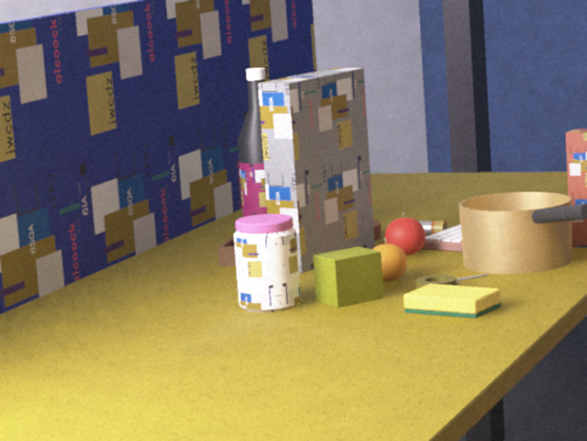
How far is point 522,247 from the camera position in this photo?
2707 millimetres

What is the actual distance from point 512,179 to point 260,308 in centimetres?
114.6

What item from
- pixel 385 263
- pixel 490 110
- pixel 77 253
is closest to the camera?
pixel 385 263

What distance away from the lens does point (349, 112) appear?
114.68 inches

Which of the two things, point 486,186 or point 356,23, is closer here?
point 486,186

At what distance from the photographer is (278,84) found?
2.788 meters

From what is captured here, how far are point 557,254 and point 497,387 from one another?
2.028ft

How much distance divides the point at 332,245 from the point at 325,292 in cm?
30.2

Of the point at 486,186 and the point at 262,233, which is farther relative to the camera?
the point at 486,186

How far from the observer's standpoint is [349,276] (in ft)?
8.453

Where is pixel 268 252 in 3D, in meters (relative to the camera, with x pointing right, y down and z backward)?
(-0.035, 0.044, -2.552)

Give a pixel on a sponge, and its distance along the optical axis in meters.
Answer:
(452,300), 2.465 meters

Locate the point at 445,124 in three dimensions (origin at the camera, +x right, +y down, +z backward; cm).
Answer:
(54.5, -34.4, -655.6)

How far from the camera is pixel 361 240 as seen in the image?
295.7 cm

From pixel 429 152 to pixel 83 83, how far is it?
382.4cm

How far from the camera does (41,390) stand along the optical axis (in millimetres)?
2233

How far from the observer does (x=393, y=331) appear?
2.412 m

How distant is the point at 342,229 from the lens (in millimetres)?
2911
